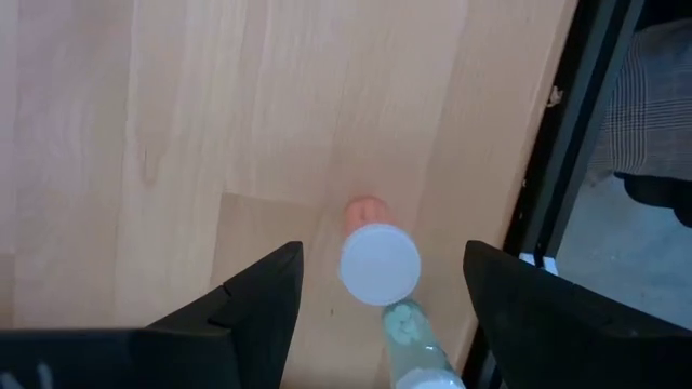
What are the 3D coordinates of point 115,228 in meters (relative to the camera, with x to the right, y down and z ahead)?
(-0.113, 0.015, 0.167)

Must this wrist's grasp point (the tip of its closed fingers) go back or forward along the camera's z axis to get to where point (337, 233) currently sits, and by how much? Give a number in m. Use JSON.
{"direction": "forward", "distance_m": 0.063}

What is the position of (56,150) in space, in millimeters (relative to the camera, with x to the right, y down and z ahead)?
(-134, -22, 159)

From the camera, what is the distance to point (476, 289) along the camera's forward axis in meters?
0.09

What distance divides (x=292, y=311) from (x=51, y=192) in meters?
0.15

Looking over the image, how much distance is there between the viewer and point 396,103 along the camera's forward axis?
0.527 feet

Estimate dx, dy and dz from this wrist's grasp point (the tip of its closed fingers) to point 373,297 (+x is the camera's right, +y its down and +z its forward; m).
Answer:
(-0.002, 0.013, 0.001)

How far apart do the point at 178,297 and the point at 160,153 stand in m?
0.07

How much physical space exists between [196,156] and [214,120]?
0.062ft

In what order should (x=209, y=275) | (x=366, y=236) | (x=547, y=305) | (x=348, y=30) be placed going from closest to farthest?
1. (x=547, y=305)
2. (x=366, y=236)
3. (x=348, y=30)
4. (x=209, y=275)

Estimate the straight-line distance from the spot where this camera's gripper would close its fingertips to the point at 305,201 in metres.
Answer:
0.07

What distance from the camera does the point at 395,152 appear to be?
0.17m

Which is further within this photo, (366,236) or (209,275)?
(209,275)

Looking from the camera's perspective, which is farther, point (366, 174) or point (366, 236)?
point (366, 174)

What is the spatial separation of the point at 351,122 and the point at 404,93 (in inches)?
1.09

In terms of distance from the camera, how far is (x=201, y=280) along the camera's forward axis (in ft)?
0.57

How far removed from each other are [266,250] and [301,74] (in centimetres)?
8.5

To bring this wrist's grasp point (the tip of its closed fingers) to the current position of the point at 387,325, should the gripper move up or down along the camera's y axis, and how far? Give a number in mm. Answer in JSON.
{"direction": "down", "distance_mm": 41}

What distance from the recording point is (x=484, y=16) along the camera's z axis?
0.15 meters

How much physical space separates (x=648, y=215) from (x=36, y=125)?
1.23 metres

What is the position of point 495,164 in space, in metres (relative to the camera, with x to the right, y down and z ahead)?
(0.071, -0.016, 0.169)

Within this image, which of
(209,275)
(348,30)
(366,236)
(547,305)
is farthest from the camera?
(209,275)

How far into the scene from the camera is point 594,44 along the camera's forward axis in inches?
6.12

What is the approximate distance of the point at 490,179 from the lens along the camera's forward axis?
17.0 centimetres

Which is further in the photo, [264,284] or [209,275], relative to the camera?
[209,275]

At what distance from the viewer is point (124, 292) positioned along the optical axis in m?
0.17

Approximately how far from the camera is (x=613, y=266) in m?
0.97
